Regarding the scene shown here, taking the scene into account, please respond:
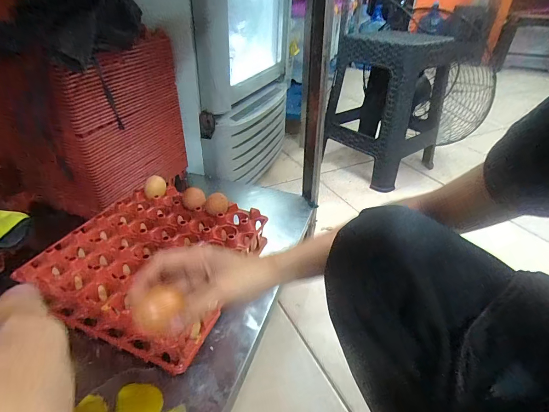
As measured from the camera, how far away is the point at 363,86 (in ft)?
4.307

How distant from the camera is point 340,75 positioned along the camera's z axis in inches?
45.40

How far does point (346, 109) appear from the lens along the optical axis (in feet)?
4.404

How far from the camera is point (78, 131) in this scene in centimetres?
59.9

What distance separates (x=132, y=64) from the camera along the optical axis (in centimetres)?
61.3

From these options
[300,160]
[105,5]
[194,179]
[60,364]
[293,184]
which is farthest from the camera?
[300,160]

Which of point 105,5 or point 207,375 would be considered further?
point 105,5

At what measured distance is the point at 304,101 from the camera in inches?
61.13

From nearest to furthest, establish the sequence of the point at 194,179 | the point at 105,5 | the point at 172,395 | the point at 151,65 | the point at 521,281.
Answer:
the point at 521,281
the point at 172,395
the point at 105,5
the point at 151,65
the point at 194,179

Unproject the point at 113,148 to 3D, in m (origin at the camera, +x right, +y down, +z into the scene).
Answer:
(-0.327, -0.117, 0.648)

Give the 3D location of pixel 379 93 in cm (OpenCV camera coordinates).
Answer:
(46.4, -49.8, 141.5)

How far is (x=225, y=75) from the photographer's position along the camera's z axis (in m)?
1.137

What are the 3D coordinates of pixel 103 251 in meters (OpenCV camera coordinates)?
(-0.274, 0.073, 0.513)

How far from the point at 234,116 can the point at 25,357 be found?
0.874 metres

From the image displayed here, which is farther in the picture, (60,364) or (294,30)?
(294,30)

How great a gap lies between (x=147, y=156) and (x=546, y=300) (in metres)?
0.718

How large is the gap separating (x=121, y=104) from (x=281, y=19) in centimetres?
83.9

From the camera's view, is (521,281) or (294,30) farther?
(294,30)

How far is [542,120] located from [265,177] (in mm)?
928

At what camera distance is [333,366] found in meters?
0.611

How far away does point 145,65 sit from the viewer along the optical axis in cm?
64.5

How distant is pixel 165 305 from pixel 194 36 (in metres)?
0.835

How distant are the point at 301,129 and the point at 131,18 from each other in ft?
3.247
